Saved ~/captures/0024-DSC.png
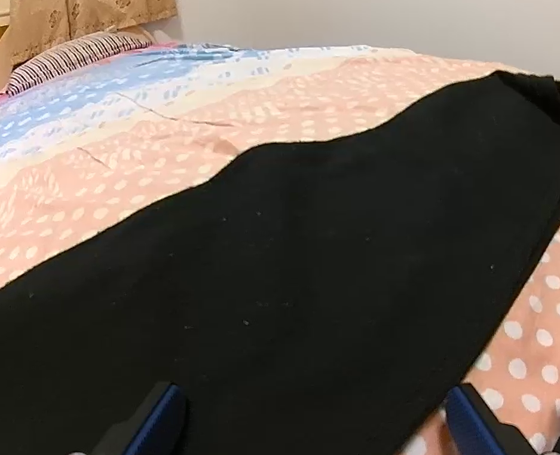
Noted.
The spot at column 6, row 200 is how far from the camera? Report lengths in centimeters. About 28.2 cm from the camera.
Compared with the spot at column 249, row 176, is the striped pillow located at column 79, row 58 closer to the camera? no
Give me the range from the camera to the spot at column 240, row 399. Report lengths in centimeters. 10.3 cm.
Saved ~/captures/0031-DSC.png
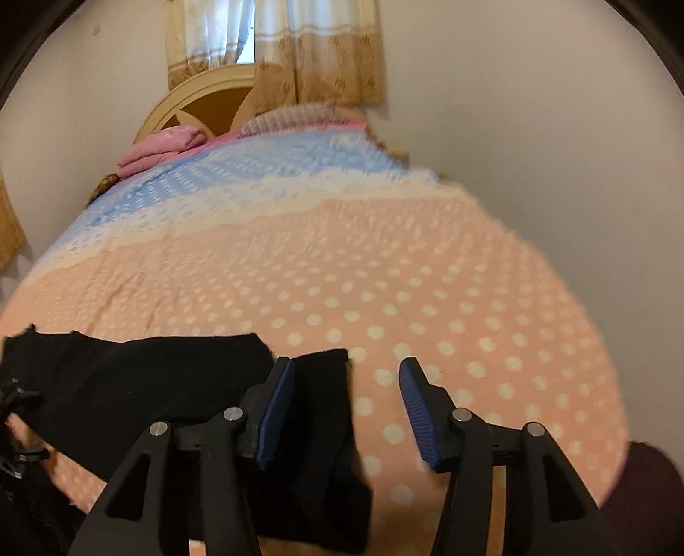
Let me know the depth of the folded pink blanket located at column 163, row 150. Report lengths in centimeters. Depth: 114.3 cm.
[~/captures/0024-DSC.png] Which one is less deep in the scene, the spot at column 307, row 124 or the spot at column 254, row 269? The spot at column 254, row 269, I think.
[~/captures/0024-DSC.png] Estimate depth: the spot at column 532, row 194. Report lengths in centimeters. That's 17.9 cm.
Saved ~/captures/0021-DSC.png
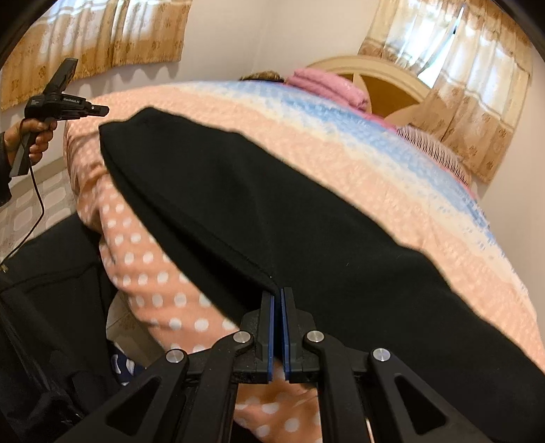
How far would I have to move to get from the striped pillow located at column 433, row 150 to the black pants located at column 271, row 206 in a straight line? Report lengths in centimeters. Straight line: 158.8 cm.
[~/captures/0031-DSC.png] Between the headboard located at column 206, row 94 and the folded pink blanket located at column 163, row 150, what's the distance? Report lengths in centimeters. They're about 54.3 cm apart.
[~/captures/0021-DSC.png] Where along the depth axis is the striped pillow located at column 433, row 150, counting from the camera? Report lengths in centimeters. 117.1 cm from the camera.
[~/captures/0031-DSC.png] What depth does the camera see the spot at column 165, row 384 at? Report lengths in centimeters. Its depth is about 14.0 cm.
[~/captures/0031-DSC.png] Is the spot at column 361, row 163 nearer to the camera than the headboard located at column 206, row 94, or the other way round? The spot at column 361, row 163, I think.
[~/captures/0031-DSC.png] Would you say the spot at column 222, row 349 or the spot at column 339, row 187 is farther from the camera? the spot at column 339, row 187
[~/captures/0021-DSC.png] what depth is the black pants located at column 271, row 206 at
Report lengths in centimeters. The depth is 18.5 cm.
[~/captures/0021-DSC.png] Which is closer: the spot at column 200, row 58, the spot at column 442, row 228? Pretty sure it's the spot at column 442, row 228.
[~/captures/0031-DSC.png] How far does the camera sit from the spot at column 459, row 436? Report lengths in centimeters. That's 6.8 cm.
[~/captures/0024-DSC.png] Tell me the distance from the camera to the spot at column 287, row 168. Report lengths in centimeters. It's about 18.9 cm away.
